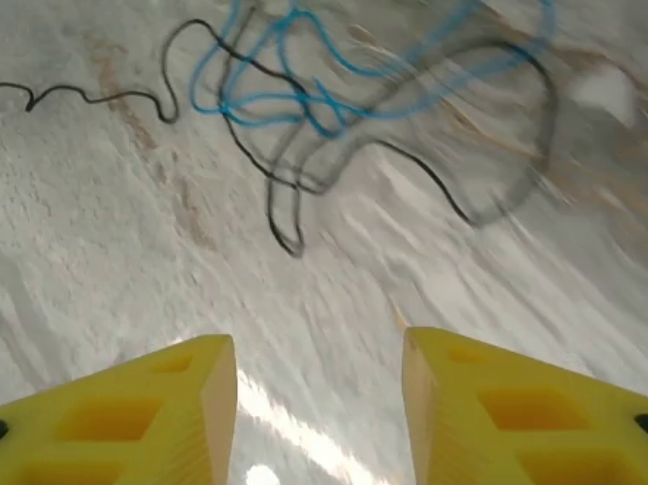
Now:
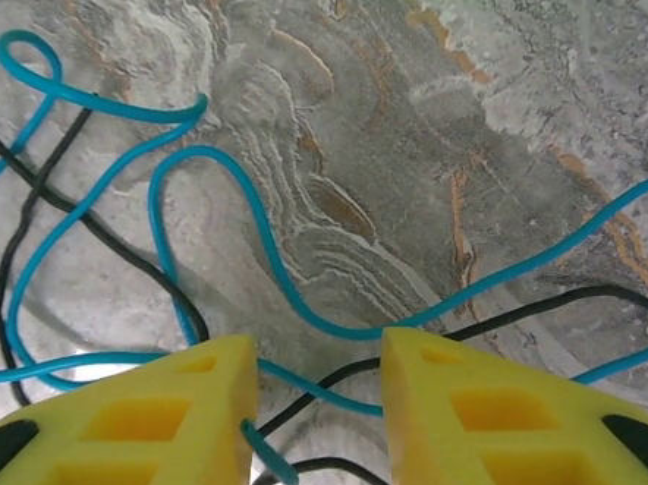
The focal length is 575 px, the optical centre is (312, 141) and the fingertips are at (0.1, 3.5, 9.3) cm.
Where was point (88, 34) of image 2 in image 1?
out of view
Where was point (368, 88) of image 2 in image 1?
out of view
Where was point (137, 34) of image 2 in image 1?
out of view
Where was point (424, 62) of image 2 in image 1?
out of view
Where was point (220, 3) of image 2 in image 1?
out of view
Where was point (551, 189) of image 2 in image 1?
[458, 7]
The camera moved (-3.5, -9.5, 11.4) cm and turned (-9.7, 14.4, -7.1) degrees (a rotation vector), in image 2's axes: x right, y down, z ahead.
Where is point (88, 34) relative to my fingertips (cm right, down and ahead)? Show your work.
Same point in image 1: out of view, so can't triangulate
Depth by eye ≈ 11.0 cm
Right of the camera = (x - centre x) · depth / focal length = (88 - 312) · 11.0 / 575 = -4.3 cm
Down from the camera = (y - centre y) · depth / focal length = (34 - 141) · 11.0 / 575 = -2.0 cm
Offset = (right, down, depth) - fingertips = (-4.3, -2.0, 11.0) - (0.1, 3.5, 9.3) = (-4.4, -5.5, 1.7) cm
Between the fingers? no
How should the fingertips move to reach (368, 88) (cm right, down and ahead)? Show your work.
Same point in image 1: out of view, so can't triangulate
Depth by eye ≈ 10.8 cm
Right of the camera = (x - centre x) · depth / focal length = (368 - 312) · 10.8 / 575 = 1.1 cm
Down from the camera = (y - centre y) · depth / focal length = (88 - 141) · 10.8 / 575 = -1.0 cm
Offset = (right, down, depth) - fingertips = (1.1, -1.0, 10.8) - (0.1, 3.5, 9.3) = (1.0, -4.5, 1.5) cm
Between the fingers? no
